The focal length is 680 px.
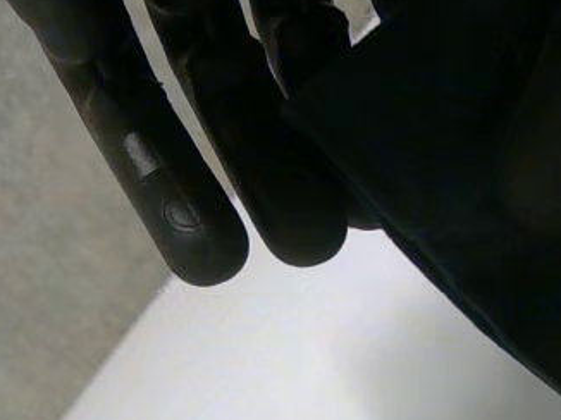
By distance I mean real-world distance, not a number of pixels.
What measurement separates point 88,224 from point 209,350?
190 millimetres

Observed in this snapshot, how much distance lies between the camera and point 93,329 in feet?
2.02

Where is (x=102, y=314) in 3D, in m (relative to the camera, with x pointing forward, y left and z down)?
(0.614, 0.154, 0.092)

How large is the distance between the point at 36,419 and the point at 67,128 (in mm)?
256

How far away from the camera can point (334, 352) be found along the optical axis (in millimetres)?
359

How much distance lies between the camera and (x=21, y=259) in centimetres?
58.8

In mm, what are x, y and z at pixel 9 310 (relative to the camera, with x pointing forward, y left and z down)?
(593, 222, 85)

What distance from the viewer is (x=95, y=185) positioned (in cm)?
59.2

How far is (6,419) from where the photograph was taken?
0.61 metres

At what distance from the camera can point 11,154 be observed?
571 millimetres

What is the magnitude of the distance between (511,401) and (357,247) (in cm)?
16.3

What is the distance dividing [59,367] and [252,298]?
0.784ft

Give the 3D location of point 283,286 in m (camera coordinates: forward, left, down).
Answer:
(0.443, -0.002, 0.050)

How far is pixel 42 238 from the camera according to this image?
58.9 centimetres

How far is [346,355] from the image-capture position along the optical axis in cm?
34.9

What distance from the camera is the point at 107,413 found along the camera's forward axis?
53.8 cm
